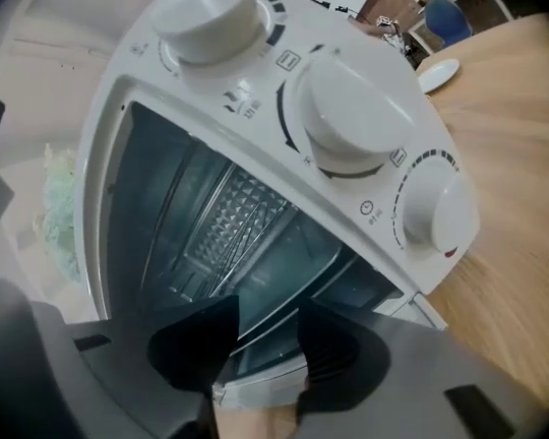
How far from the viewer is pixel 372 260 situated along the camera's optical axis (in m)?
0.074

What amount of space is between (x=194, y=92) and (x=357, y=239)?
9.2 cm

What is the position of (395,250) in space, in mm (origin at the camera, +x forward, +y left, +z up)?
(66, -61, -15)

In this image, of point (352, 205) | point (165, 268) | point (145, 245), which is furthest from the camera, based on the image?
point (165, 268)

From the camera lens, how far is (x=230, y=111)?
0.046 meters

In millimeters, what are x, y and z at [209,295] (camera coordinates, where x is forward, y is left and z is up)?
(324, 152, -181)

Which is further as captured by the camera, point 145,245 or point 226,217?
point 226,217

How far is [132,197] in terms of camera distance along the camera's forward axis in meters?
0.090

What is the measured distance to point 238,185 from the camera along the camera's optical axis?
0.302 meters

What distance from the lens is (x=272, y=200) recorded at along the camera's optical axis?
313 mm

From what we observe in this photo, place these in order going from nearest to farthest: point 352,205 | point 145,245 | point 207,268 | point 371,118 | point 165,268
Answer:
point 371,118
point 352,205
point 145,245
point 165,268
point 207,268

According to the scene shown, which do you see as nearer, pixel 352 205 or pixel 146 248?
pixel 352 205

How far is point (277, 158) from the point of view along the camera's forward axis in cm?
5.2

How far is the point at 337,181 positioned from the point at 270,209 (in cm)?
26.7

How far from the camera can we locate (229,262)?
0.366 metres

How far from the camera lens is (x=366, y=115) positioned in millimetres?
34

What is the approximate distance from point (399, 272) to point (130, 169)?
7.14 inches

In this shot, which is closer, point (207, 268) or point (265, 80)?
point (265, 80)

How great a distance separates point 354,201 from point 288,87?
48 millimetres

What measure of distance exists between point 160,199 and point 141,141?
6.1 centimetres

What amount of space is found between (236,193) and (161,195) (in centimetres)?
19.5

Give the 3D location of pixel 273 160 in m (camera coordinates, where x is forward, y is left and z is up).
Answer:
(0.053, 0.000, 0.021)

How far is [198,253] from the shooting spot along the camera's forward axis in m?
0.357
